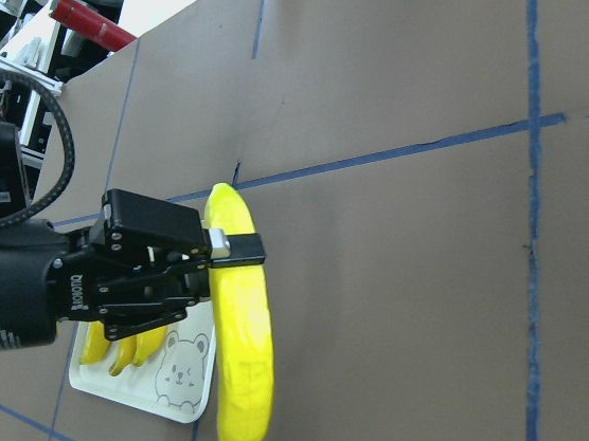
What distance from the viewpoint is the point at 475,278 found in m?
0.422

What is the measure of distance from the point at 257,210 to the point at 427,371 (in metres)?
0.309

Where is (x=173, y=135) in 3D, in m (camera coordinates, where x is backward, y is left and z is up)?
(-0.851, 0.209, 0.146)

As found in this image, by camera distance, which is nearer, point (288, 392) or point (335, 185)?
point (288, 392)

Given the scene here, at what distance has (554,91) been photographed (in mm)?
418

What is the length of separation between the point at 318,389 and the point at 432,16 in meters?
0.417

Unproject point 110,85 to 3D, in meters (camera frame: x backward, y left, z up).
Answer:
(-1.112, 0.413, 0.305)

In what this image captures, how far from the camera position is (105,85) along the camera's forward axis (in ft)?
3.715

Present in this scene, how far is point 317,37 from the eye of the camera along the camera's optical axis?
25.79 inches

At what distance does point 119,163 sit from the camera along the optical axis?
973 mm

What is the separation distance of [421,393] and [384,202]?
0.626 ft

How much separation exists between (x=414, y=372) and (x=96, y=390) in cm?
56.9

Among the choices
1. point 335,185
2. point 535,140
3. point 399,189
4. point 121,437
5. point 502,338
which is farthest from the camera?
point 121,437

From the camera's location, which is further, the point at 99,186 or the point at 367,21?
the point at 99,186

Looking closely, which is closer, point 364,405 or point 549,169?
point 549,169

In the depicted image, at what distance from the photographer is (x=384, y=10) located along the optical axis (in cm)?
58.4

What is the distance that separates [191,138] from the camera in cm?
81.1

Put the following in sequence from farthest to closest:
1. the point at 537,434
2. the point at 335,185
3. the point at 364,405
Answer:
the point at 335,185
the point at 364,405
the point at 537,434

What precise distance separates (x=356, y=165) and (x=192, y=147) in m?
0.349

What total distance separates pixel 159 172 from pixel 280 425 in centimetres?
49.7

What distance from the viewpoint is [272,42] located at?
723mm

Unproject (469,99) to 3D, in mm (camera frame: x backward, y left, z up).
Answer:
(-472, -169, 117)

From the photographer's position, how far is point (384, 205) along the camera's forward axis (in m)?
0.508
